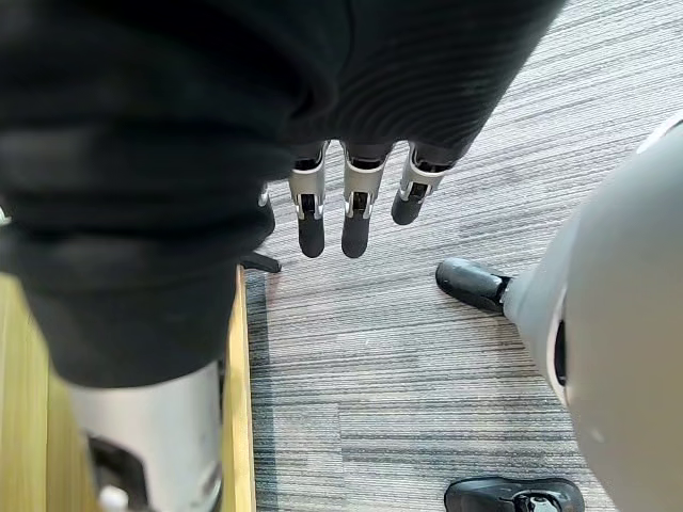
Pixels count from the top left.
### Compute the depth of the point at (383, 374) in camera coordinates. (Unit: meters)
approximately 0.574 m

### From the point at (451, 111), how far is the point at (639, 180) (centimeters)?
approximately 6.5 cm

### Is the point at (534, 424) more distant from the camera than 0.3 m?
yes

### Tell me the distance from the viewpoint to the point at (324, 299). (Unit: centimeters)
approximately 63.6 cm

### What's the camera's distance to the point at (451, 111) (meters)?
approximately 0.073 m

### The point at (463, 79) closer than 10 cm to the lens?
yes

